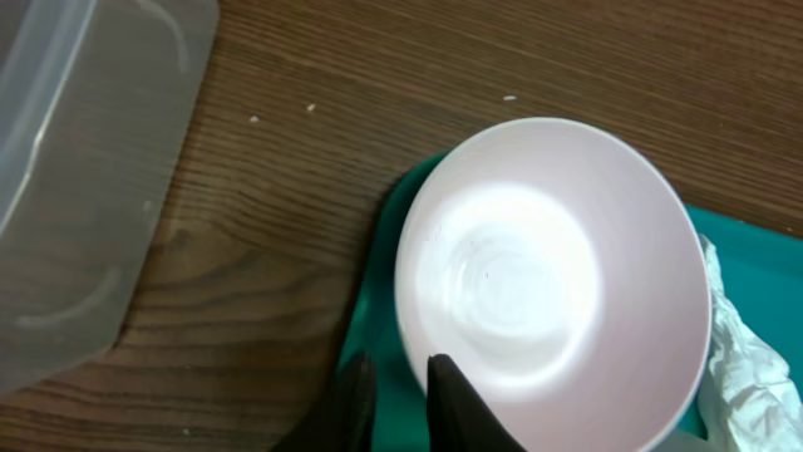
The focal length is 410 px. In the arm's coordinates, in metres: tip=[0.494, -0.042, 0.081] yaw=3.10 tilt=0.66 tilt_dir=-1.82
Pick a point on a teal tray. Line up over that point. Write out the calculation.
Teal tray: at (759, 252)
Going straight down, the gripper lands at: (370, 342)
Error right in the picture ≈ 0.193 m
Error up in the picture ≈ 0.042 m
Picture right, in the arm's axes = (cos(yaw), sin(yaw)) = (cos(3.10), sin(3.10)) = (-0.999, 0.042)
Picture up, in the arm's axes = (-sin(yaw), cos(yaw)) = (-0.042, -0.999)
Move = error right * picture right + error up * picture up = 0.193 * (-0.999, 0.042) + 0.042 * (-0.042, -0.999) = (-0.195, -0.034) m
Goal = tip + move = (0.494, -0.042) + (-0.195, -0.034) = (0.299, -0.076) m
Length of the move = sqrt((-0.195)^2 + (-0.034)^2) = 0.198 m
Lined up to begin with (within 0.02 m)? 0.198 >= 0.02, so no
